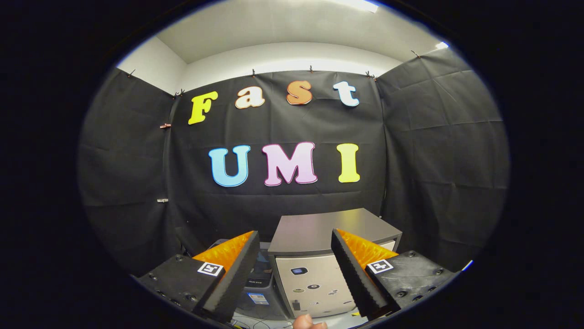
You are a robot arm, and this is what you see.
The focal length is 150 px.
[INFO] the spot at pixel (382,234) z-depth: 35.1 cm
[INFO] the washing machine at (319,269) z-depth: 34.2 cm
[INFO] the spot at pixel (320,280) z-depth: 35.0 cm
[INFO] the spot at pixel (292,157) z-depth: 100.4 cm
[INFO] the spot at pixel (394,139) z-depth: 91.0 cm
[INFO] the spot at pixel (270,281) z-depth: 40.6 cm
